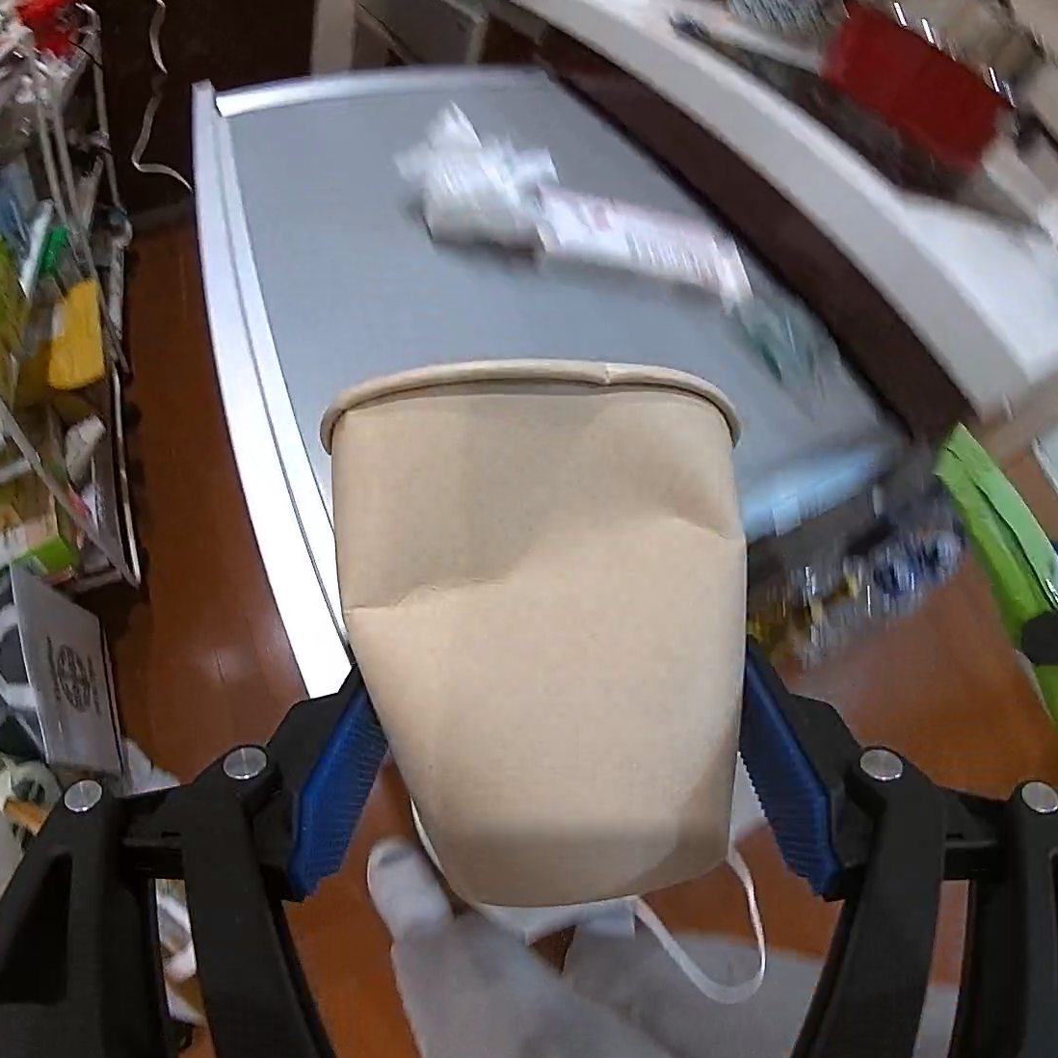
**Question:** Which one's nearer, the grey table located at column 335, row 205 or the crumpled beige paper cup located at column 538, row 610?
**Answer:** the crumpled beige paper cup

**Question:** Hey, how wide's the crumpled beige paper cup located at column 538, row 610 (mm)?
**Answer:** 63 mm

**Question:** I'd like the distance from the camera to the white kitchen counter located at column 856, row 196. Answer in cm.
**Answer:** 30.2 cm

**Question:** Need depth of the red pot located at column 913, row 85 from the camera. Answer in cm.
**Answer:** 34.4 cm

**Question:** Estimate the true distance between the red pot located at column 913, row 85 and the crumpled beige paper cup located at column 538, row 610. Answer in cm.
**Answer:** 55.4 cm

